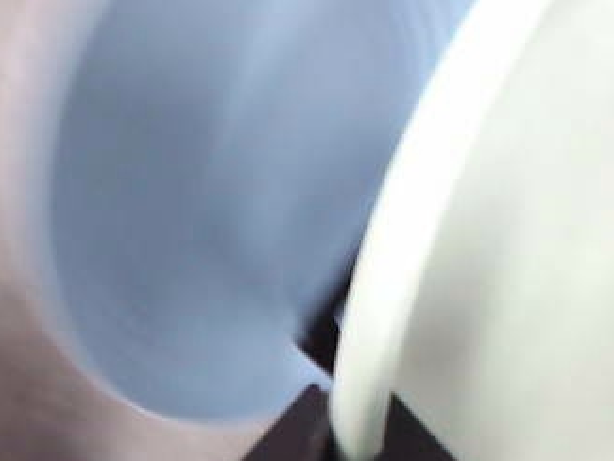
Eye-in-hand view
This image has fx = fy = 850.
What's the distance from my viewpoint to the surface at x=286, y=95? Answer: 32.0 centimetres.
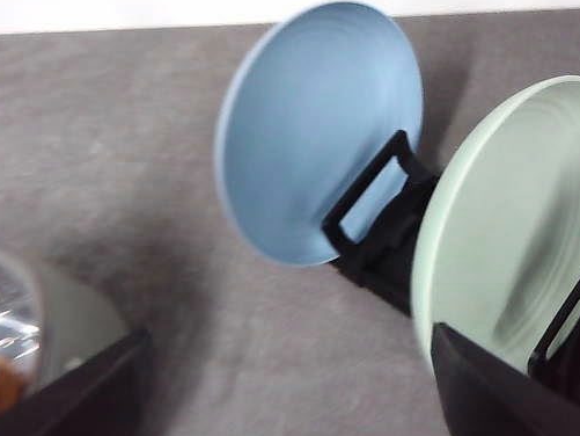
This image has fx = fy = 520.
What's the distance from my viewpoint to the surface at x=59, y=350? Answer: 35.7 centimetres.
